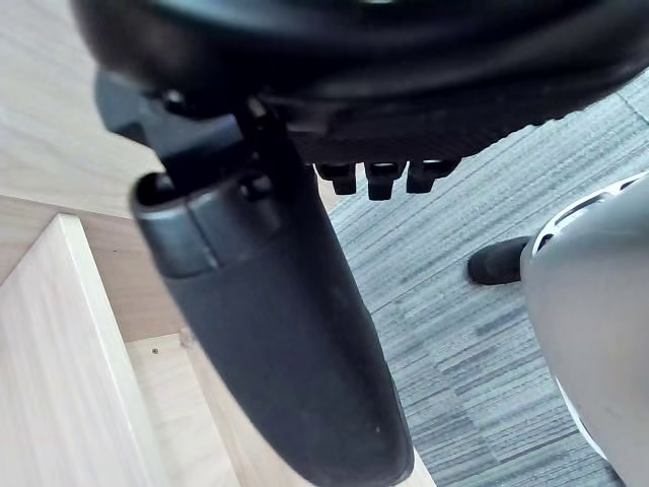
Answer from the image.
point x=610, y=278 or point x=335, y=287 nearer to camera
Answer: point x=335, y=287
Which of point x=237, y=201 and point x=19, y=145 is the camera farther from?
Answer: point x=19, y=145
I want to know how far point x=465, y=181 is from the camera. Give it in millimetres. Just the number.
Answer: 568
